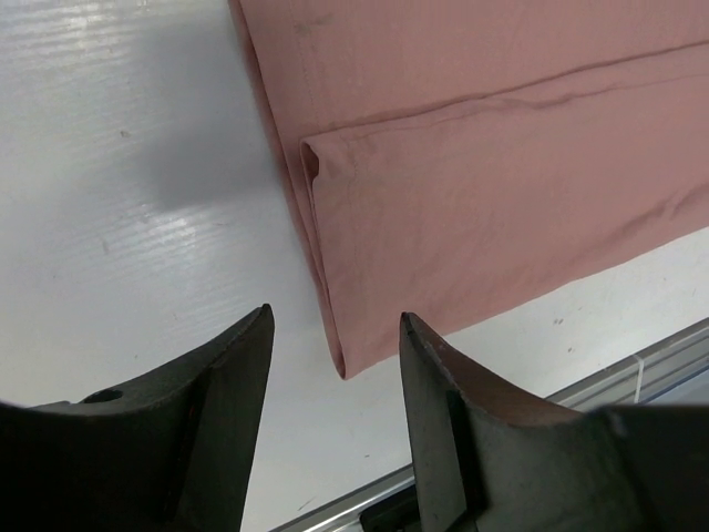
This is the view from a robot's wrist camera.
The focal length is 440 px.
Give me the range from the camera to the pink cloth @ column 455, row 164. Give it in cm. 24.7cm
